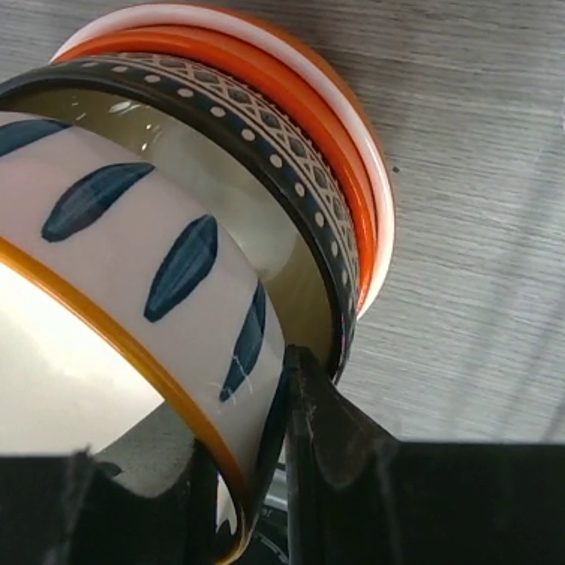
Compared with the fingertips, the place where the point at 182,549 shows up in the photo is lower.
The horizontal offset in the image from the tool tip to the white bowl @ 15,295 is 6 cm to the left.
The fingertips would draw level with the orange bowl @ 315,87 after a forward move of 6 cm.
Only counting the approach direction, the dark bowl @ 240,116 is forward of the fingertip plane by 3 cm.
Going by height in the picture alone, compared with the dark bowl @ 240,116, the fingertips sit lower.
